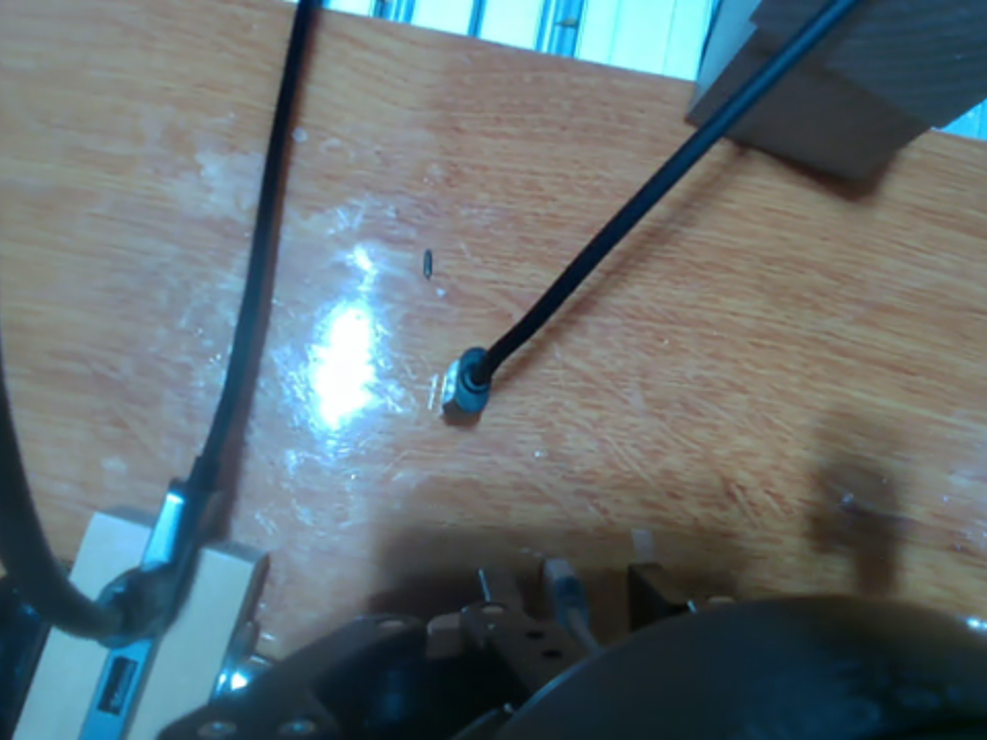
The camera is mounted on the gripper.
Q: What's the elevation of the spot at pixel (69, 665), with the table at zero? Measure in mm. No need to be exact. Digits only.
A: 26
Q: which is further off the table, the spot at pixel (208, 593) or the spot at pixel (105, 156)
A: spot at pixel (208, 593)
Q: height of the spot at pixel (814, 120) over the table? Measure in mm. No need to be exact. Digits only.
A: 26
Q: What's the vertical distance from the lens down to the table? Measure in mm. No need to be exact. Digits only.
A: 241
